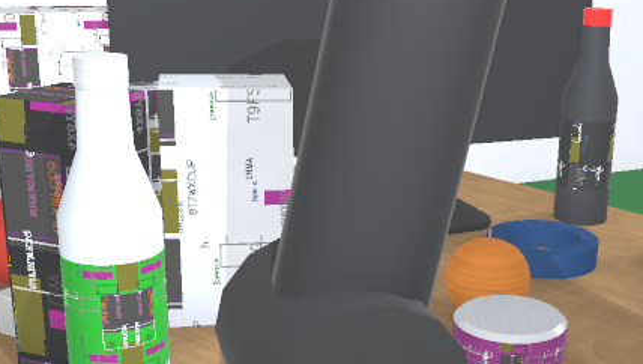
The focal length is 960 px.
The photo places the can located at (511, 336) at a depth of 66.4 centimetres.
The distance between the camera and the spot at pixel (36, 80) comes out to 93.0 centimetres.
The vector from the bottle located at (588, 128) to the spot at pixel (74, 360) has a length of 61.3 centimetres.
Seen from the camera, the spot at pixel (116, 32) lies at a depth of 90.8 centimetres.
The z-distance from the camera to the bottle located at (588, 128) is 100.0 centimetres.
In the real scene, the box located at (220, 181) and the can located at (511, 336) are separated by 24.9 centimetres, point to point.
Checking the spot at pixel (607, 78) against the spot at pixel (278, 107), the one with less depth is the spot at pixel (278, 107).
